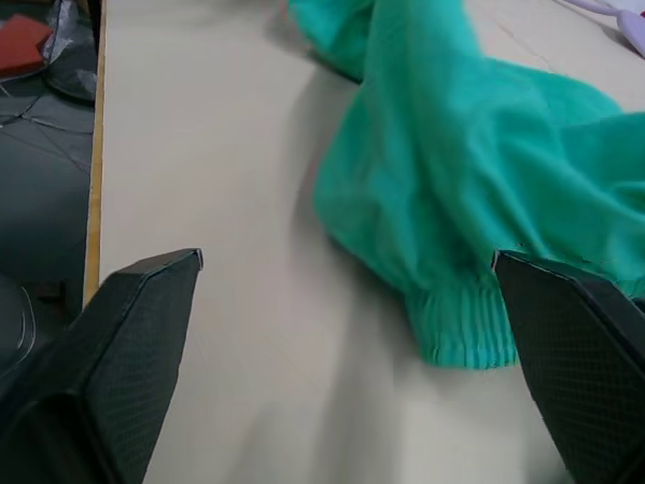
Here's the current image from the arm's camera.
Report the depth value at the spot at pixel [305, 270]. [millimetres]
169mm or so.
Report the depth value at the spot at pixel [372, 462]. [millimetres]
I'd say 127mm.
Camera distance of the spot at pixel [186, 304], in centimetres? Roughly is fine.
Depth: 10cm.
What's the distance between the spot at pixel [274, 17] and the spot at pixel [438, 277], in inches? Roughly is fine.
approx 11in
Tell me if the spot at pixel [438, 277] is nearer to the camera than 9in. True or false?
True.
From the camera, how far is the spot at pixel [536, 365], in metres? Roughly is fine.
0.08m.
